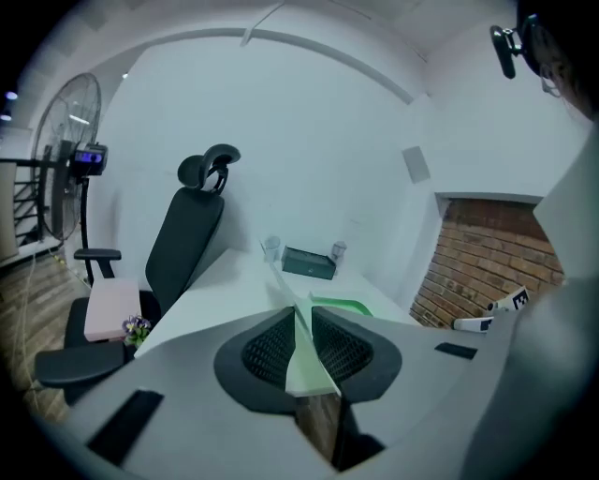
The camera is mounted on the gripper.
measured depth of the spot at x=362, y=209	75.8 cm
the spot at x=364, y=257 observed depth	82.5 cm
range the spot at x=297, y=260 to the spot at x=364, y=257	47.0 cm
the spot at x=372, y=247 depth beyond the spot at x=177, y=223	45.3 cm
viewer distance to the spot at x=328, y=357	8.1 cm
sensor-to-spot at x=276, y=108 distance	56.4 cm
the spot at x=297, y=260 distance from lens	59.9 cm
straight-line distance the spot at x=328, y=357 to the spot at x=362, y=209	79.7 cm
